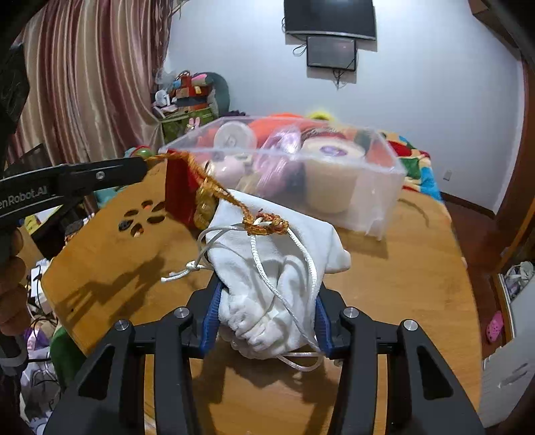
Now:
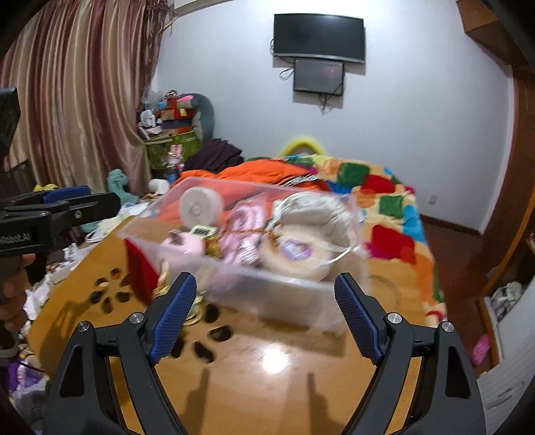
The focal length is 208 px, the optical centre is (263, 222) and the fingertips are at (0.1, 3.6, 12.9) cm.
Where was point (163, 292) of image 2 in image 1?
[208, 192]
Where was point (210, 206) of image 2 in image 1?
[246, 138]
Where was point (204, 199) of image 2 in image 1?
[240, 132]
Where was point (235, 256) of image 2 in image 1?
[277, 162]
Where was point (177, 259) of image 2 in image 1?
[221, 170]
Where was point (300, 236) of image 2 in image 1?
[335, 144]
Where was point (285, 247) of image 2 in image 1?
[323, 150]
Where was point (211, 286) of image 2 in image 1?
[254, 192]
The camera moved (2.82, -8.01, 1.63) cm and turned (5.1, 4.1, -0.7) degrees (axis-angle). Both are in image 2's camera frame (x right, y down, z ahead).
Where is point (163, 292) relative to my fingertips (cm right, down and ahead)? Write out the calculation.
Same point in image 1: (208, 192)
Lens distortion: too large to triangulate
Depth ~ 15.9 cm
Right of the camera ~ -8.8 cm
Down from the camera ~ 6.1 cm
From the fingertips = (right, down, depth) - fingertips = (-8.8, 6.1, 15.9) - (0.1, 3.6, 12.9) = (-8.9, 2.5, 3.0) cm
Between the fingers? no
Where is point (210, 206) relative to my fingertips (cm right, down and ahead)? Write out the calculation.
Same point in image 1: (246, 138)
Lens distortion: too large to triangulate
Depth ~ 28.6 cm
Right of the camera ~ -7.5 cm
Down from the camera ~ -2.3 cm
From the fingertips = (right, down, depth) - fingertips = (-7.5, -2.3, 28.6) - (0.1, 3.6, 12.9) = (-7.6, -5.9, 15.7) cm
Between the fingers? no
